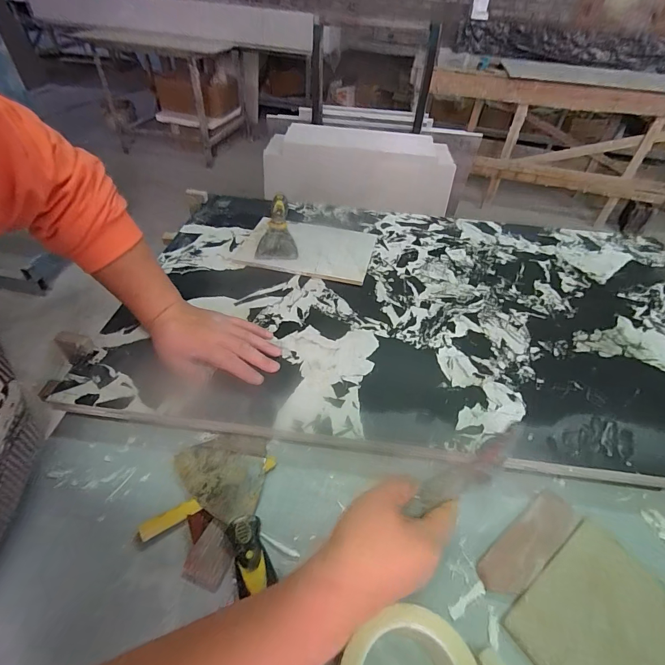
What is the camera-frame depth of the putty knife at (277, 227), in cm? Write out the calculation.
Edges: (276, 194), (276, 259)
Actual size across the view ≈ 12.1 cm
Apparent size = 259 − 194 = 65 px
Focal length ≈ 370 px
Depth = focal length × actual size / apparent size = 370 × 12.1 / 65 = 68.9 cm
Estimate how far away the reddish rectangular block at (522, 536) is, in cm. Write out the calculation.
Edges: (564, 499), (487, 590)
Actual size across the view ≈ 12.2 cm
Apparent size = √((564 − 487)² + (590 − 499)²) = 119 px
Depth = focal length × actual size / apparent size = 370 × 12.2 / 119 = 37.9 cm
